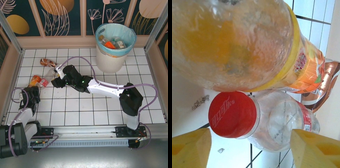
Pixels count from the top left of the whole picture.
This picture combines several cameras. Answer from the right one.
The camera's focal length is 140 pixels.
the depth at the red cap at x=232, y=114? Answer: The red cap at x=232, y=114 has a depth from the camera of 8.2cm.
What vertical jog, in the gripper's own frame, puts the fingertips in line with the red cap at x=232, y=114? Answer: In the end effector frame, the vertical misalignment between the approach axis and the red cap at x=232, y=114 is 2.0cm up.
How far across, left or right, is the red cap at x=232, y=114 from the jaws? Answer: The sideways correction needed to align the end effector with the red cap at x=232, y=114 is 1.1cm to the left.
